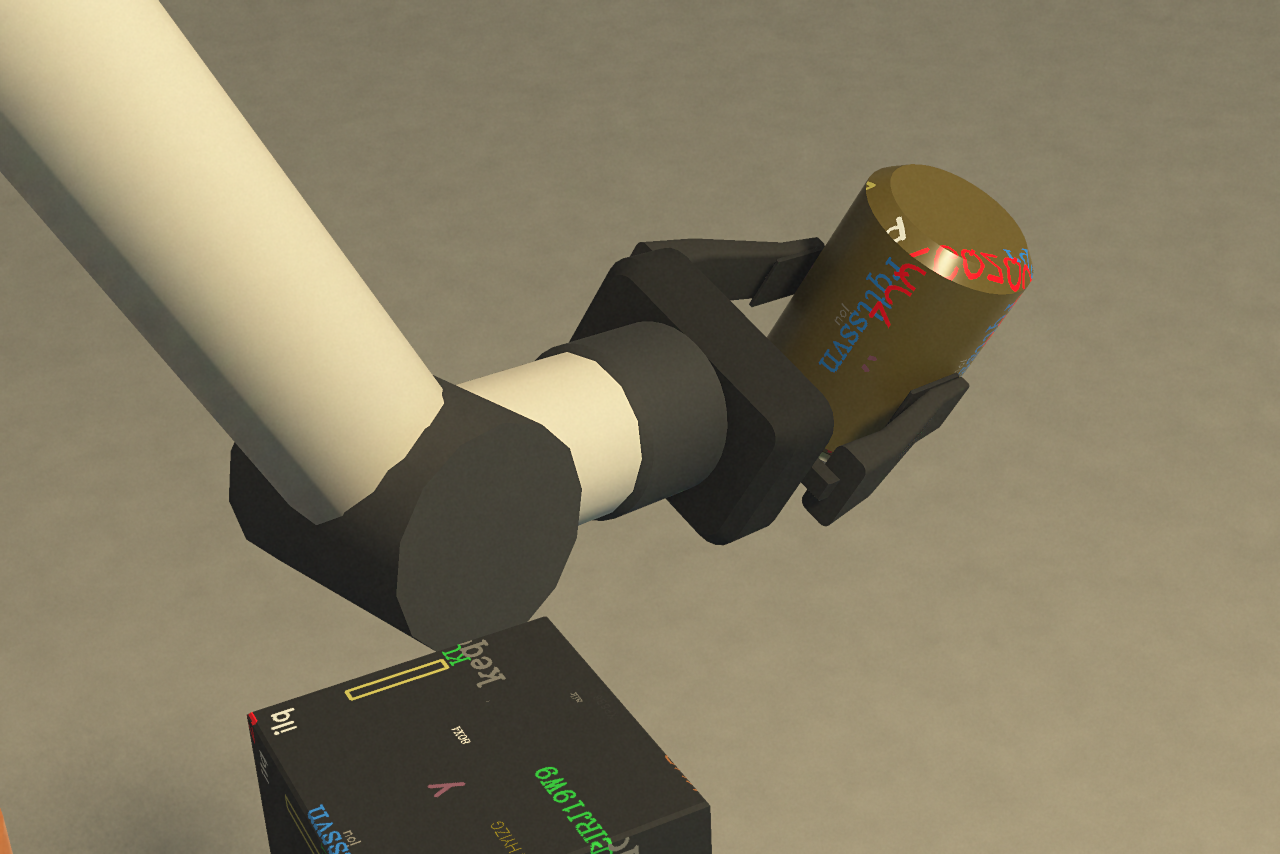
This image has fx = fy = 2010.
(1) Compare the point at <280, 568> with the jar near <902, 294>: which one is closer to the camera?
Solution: jar near <902, 294>
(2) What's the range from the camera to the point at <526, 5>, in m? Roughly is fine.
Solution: 3.5
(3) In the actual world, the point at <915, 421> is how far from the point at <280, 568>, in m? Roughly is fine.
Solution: 1.4
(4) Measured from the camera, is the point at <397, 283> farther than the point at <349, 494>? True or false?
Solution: True.
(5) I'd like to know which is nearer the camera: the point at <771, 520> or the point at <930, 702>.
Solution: point at <771, 520>
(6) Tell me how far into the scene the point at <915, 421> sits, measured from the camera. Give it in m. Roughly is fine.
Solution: 0.7
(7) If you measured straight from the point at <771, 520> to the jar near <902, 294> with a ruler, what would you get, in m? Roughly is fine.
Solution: 0.1
